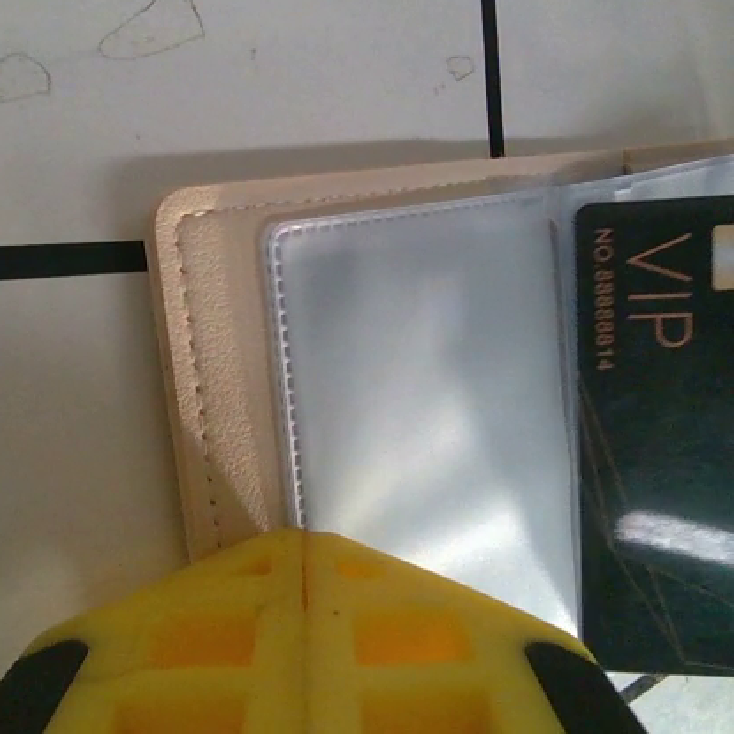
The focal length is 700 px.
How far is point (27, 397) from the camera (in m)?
0.08
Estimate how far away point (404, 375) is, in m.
0.11
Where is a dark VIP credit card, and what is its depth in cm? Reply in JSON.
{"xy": [713, 418], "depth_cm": 12.0}
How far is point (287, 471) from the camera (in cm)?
9.6
